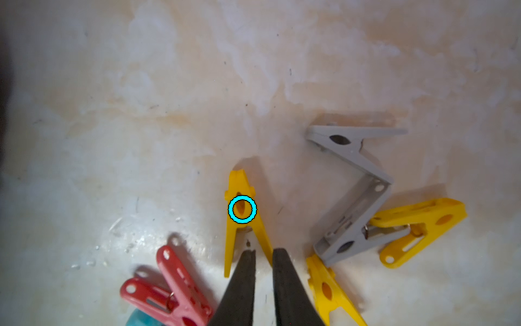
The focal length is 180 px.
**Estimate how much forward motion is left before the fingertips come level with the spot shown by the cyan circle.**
Close to 1.7 cm.

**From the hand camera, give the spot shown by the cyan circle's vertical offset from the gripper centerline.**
Looks like 2.1 cm up.

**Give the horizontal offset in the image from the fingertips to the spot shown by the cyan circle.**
Close to 1.5 cm to the left.

